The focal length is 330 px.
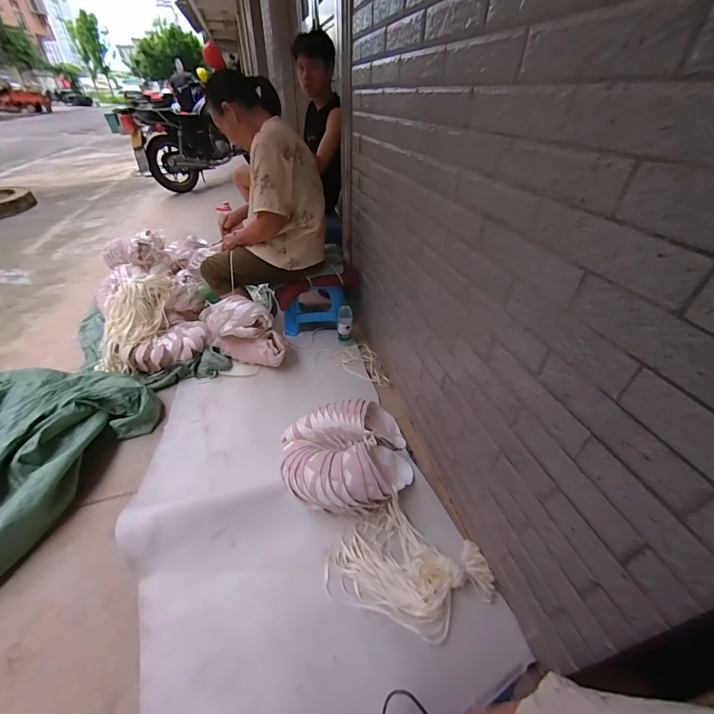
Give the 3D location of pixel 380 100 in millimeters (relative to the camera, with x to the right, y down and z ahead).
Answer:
(72, -805, 1040)

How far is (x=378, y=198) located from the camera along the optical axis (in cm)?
117.5

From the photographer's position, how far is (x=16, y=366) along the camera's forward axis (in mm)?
1494

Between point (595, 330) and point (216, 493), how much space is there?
1.000 meters

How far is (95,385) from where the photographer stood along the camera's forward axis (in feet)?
4.025

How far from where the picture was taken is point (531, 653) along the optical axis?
69.4 cm

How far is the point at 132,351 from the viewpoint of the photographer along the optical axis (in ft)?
4.426

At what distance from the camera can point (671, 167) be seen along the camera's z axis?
0.337 metres

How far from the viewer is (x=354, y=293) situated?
1.771 m

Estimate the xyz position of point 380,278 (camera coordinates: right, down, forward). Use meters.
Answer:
(0.091, -0.312, 1.306)

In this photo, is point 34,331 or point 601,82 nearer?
point 601,82

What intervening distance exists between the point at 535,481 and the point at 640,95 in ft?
1.847

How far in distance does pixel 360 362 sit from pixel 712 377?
3.832 feet

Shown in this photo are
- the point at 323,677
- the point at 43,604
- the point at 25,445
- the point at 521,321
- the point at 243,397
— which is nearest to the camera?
the point at 521,321

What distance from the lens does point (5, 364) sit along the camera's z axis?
59.54 inches

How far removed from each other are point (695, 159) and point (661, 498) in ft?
1.208

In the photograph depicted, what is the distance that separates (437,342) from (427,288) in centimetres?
15.1

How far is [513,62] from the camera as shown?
0.509 m

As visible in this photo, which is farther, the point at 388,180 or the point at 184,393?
the point at 184,393

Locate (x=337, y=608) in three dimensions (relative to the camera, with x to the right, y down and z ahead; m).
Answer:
(-0.044, 0.585, 0.770)

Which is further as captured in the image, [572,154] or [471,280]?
[471,280]

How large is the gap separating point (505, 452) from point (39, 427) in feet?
4.353

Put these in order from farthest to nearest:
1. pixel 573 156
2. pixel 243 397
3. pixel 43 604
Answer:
pixel 243 397 > pixel 43 604 > pixel 573 156
